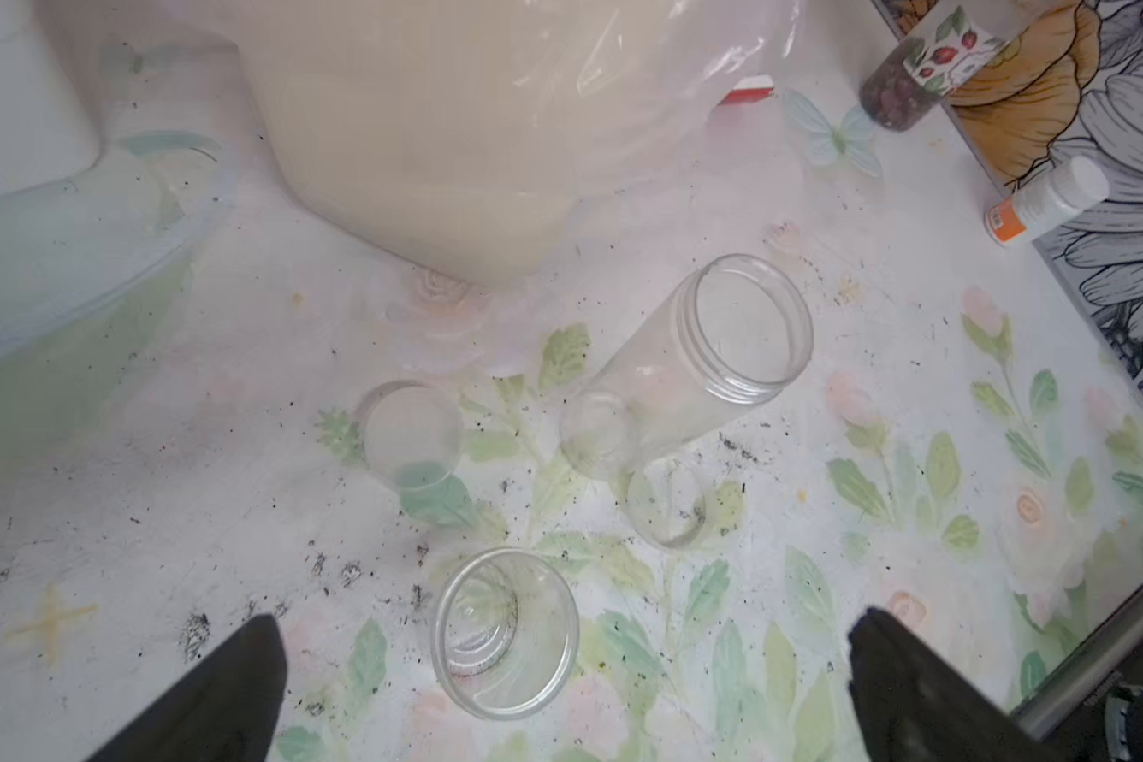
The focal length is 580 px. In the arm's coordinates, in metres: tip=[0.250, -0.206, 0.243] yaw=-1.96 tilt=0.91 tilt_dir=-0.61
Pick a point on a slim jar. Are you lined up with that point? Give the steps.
Slim jar: at (716, 351)
Spot straight below the gripper: (453, 608)
Gap right in the image ≈ 0.072 m
Gap up in the image ≈ 0.082 m
Image right, in the arm's axes = (cos(yaw), sin(yaw)) = (cos(-1.96), sin(-1.96)) = (-0.379, -0.925)
Image up, in the arm's axes = (-sin(yaw), cos(yaw)) = (0.925, -0.379)
Move = gap right · image right + gap up · image up = 0.072 · (-0.379, -0.925) + 0.082 · (0.925, -0.379) = (0.049, -0.098) m
Target = tip + move = (0.250, -0.206) + (0.049, -0.098) = (0.299, -0.304) m
Length of the move = √(0.049² + (-0.098)²) = 0.110 m
Lined up (within 0.02 m)? 0.110 ≥ 0.02, so no
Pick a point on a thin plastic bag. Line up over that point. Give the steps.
Thin plastic bag: at (494, 6)
Spot straight below the gripper: (453, 608)
Gap right in the image ≈ -0.020 m (as if seen from straight overhead; perspective puts the point's pixel right of the landing spot)
Gap up in the image ≈ 0.142 m
Image right, in the arm's axes = (cos(yaw), sin(yaw)) = (cos(-1.96), sin(-1.96)) = (-0.379, -0.925)
Image up, in the arm's axes = (-sin(yaw), cos(yaw)) = (0.925, -0.379)
Move = gap right · image right + gap up · image up = -0.020 · (-0.379, -0.925) + 0.142 · (0.925, -0.379) = (0.139, -0.035) m
Target = tip + move = (0.250, -0.206) + (0.139, -0.035) = (0.389, -0.241) m
Length of the move = √(0.139² + (-0.035)²) = 0.143 m
Lined up already (within 0.02 m)? 0.143 ≥ 0.02, so no
